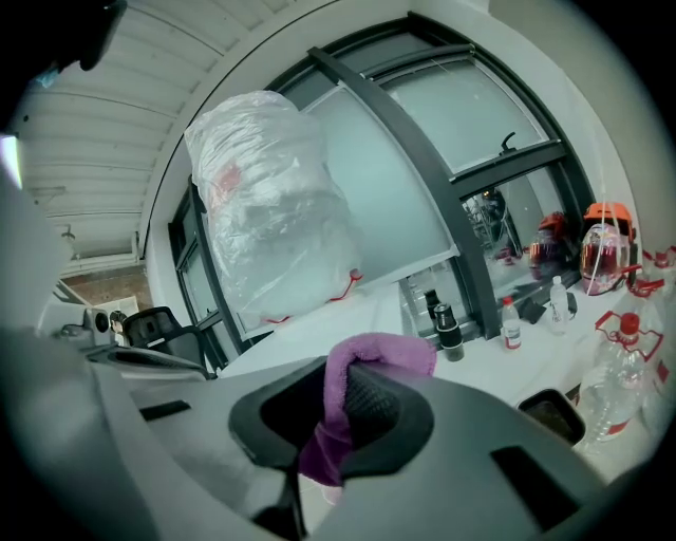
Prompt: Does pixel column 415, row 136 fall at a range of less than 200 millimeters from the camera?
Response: No

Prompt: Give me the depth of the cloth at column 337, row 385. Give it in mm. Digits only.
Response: 90

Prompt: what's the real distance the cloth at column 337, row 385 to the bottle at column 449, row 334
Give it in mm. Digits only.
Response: 629

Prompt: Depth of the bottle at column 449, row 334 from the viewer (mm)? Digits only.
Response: 524

